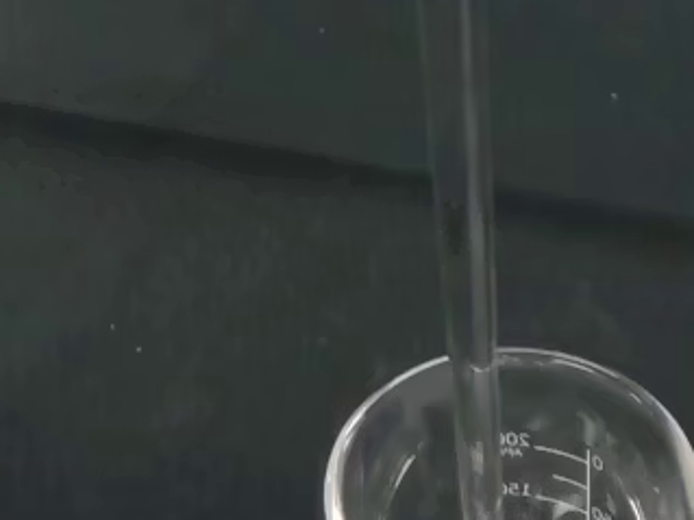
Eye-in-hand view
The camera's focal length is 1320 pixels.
1. How far away does the rod at pixel (464, 216) sit from the point where this was shot?
Approximately 44.3 cm
2. How much greater is the camera distance to the point at (181, 38) than to the point at (90, 416)?
Approximately 15.0 cm
3. Less than 80 cm between the lens and the point at (122, 296)? (yes/no)
Yes
4. Could you estimate how far the point at (503, 190) is from the camera?
Approximately 45.2 cm
